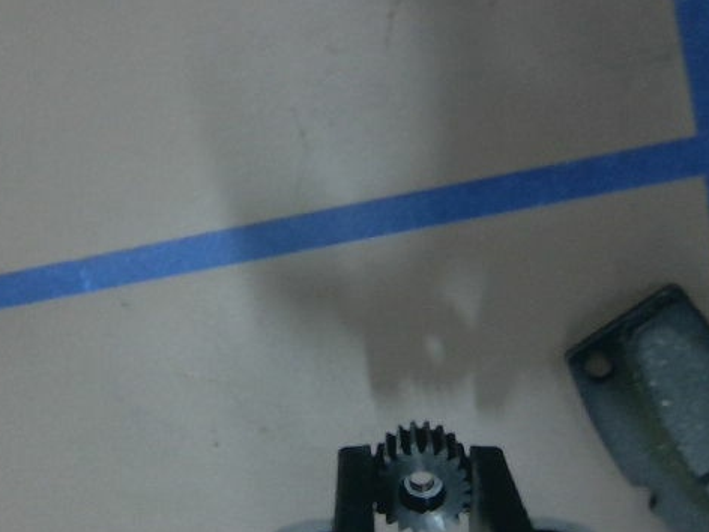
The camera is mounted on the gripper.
> Is a small black bearing gear in the frame?
yes
> Given the spot at [256, 501] and the spot at [493, 175], return the one farther from the camera.
the spot at [256, 501]
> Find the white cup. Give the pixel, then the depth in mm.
no white cup in this image
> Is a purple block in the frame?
no
> What is the direct line distance between the spot at [649, 90] and the spot at [54, 63]? [mm]
~145 mm
